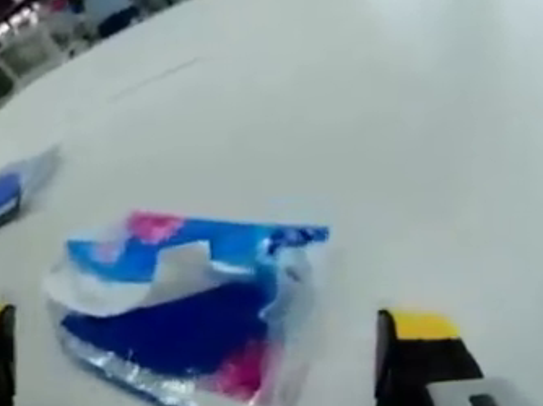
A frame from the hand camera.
camera-nearest of the spot at pixel (221, 145) and the spot at pixel (109, 127): The spot at pixel (221, 145).
the spot at pixel (158, 194) distance to camera: 10 inches.
the spot at pixel (192, 211) distance from viewpoint: 9 inches.
camera-to-spot at pixel (321, 255) distance: 7 inches.
deeper of the spot at pixel (212, 405) and the spot at pixel (321, 163): The spot at pixel (321, 163).
